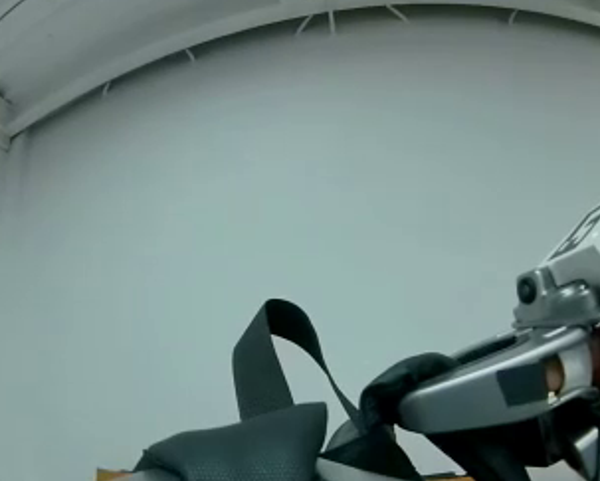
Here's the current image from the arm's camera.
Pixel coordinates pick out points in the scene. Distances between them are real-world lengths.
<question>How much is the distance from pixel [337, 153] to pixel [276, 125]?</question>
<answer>Somewhere around 32.9 centimetres.</answer>
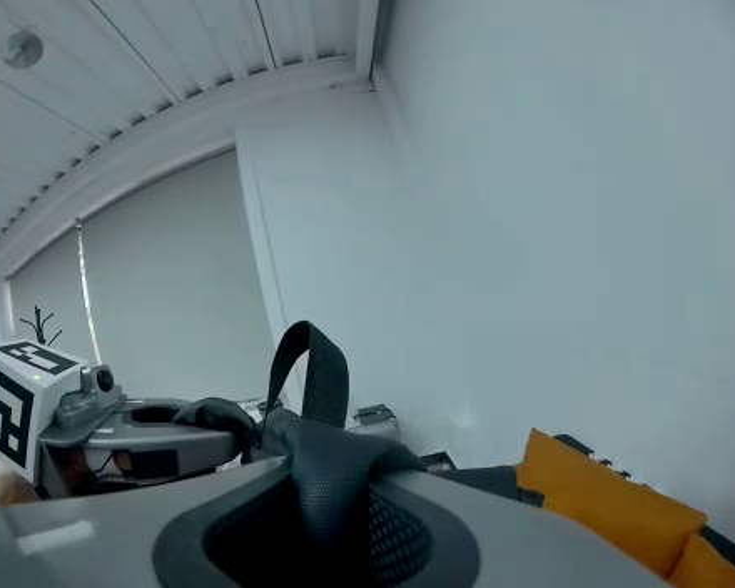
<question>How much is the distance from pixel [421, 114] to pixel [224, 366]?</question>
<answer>Somewhere around 212.2 centimetres.</answer>
